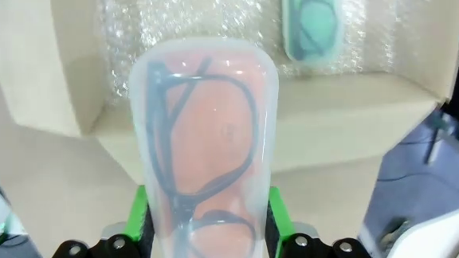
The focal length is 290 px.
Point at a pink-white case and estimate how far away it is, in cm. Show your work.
Position in the image: (204, 164)
Edge pixels: (145, 170), (269, 170)
Apparent span = 269 - 145 = 124 px
True span ≈ 5.3 cm
Depth = focal length × true span / apparent span = 290 × 5.3 / 124 = 12.4 cm
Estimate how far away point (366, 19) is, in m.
0.29
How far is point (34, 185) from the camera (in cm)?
35.0
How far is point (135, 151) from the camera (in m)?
0.25
